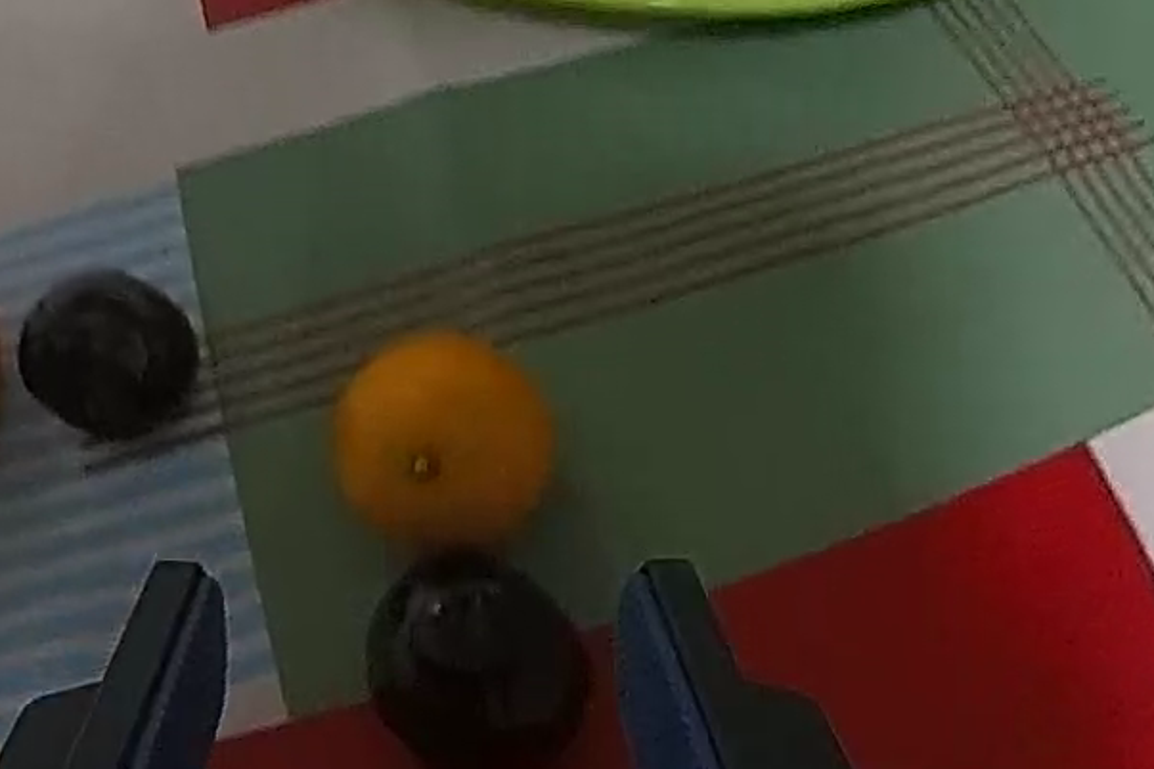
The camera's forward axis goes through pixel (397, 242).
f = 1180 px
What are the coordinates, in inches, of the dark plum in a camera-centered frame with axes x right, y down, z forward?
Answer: [-1.9, 0.5, 6.9]
